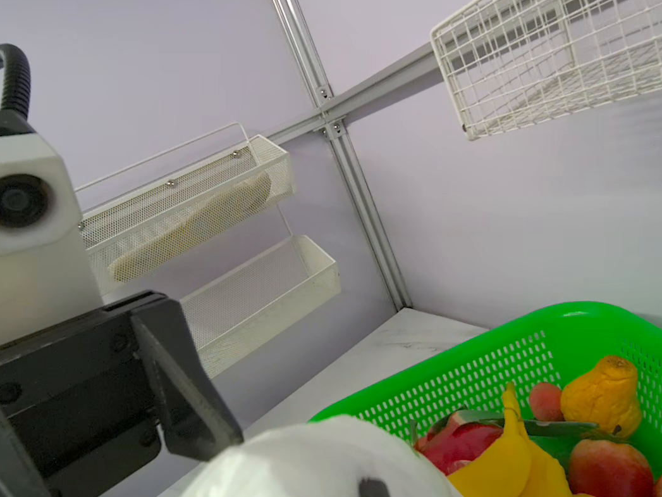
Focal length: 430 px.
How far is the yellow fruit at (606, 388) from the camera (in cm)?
36.9
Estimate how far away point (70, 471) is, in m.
0.173
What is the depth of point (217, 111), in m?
0.710
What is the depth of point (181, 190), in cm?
66.1
